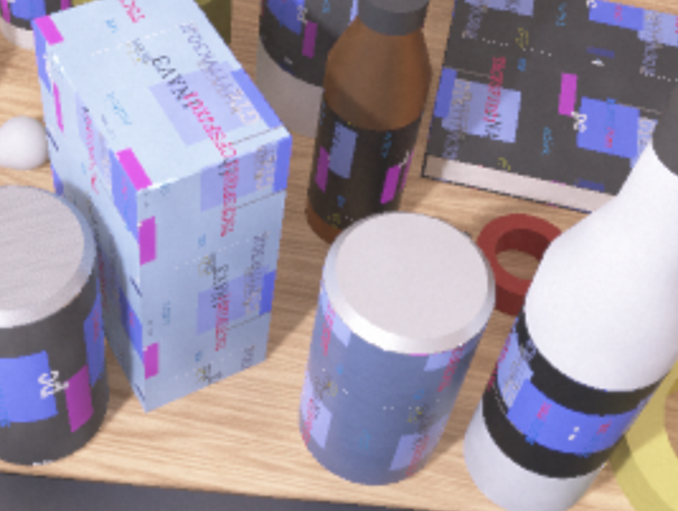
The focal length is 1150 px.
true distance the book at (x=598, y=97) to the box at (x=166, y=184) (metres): 0.329
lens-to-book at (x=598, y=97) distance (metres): 0.651
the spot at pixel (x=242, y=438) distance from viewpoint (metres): 0.523
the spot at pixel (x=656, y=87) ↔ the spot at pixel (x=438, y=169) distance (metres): 0.140
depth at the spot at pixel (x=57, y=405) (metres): 0.464
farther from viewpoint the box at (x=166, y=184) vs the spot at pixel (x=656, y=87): spot at pixel (x=656, y=87)
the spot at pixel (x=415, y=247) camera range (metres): 0.445
